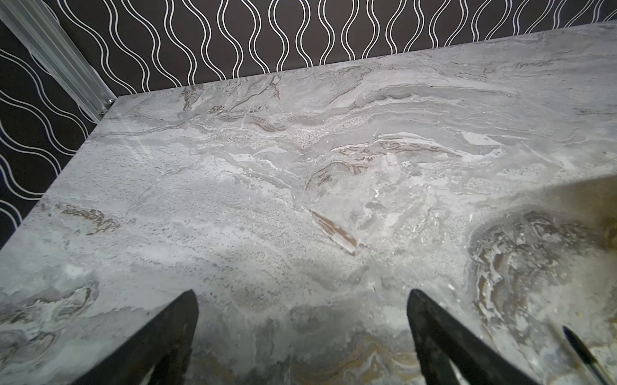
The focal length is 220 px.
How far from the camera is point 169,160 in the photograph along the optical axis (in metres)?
0.249

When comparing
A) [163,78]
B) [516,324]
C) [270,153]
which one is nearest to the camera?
[516,324]

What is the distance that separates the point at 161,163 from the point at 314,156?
0.575ft

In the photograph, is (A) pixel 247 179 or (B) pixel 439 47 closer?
(A) pixel 247 179

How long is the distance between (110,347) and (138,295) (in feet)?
0.099

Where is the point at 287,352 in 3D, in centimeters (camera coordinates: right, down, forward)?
(-1.1, 9.4, 13.0)

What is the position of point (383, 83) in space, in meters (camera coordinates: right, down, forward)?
(0.117, -0.143, 0.322)

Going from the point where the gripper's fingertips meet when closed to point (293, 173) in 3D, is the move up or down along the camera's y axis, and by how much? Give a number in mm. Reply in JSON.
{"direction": "up", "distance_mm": 63}

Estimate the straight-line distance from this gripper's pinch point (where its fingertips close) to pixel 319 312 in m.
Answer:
0.056

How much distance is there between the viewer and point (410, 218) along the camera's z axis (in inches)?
7.06

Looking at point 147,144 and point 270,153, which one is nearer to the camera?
point 270,153

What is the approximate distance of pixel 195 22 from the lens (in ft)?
1.127

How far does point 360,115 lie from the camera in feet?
0.903

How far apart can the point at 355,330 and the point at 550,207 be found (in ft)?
0.615

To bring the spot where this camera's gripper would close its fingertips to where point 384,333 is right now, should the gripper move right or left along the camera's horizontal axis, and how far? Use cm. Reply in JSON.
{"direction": "right", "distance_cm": 4.9}

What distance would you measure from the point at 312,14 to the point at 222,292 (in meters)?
0.401

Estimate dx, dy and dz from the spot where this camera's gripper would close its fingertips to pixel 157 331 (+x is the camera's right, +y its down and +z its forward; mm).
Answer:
(-48, -6, -23)

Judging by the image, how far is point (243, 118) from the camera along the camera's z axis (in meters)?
0.292

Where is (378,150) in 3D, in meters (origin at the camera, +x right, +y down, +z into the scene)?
(0.078, -0.036, 0.233)

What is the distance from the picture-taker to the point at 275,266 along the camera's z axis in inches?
6.42

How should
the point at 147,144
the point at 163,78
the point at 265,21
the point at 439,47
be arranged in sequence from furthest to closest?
the point at 439,47 → the point at 163,78 → the point at 265,21 → the point at 147,144

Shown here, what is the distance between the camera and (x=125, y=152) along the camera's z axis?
26.5cm

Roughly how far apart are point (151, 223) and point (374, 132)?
0.244m

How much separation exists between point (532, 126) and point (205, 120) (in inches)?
15.43

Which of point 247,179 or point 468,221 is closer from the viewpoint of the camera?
point 468,221

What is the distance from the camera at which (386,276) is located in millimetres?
153

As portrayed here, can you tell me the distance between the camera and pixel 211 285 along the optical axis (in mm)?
158
